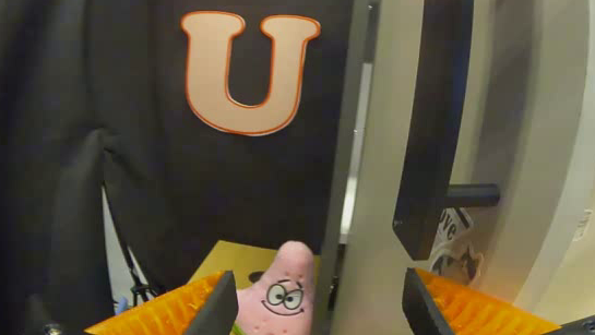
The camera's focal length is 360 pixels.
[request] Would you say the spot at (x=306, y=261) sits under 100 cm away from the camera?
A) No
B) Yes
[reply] B
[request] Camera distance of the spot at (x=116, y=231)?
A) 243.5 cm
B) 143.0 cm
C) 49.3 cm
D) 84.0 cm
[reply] D
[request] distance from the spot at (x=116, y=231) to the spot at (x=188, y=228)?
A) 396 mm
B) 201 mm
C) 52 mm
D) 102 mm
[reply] B
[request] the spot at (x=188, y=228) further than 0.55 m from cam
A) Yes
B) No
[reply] A
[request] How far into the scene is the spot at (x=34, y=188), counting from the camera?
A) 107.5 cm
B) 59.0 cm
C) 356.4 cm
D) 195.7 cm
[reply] B
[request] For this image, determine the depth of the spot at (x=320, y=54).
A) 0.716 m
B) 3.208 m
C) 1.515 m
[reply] A
